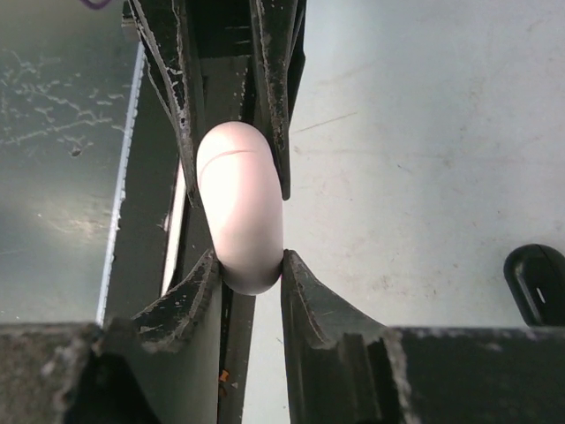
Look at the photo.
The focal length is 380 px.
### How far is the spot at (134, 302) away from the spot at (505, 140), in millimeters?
It's about 353 mm.

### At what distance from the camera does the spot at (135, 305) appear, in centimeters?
Somewhere near 35.7 cm.

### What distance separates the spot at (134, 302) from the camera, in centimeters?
About 35.8 cm from the camera.

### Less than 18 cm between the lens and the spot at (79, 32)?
No

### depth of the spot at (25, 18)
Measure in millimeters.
450 mm from the camera.

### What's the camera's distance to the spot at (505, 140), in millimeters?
312 mm, roughly.

